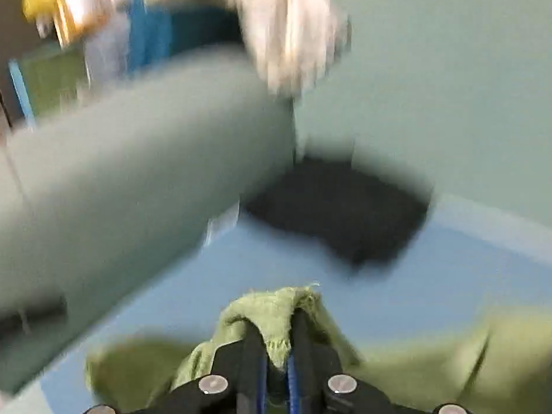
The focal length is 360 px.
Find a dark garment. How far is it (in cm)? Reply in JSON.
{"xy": [365, 217], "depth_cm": 42.3}
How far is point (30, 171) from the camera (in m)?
0.38
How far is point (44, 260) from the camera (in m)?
0.40
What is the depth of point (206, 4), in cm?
57.9
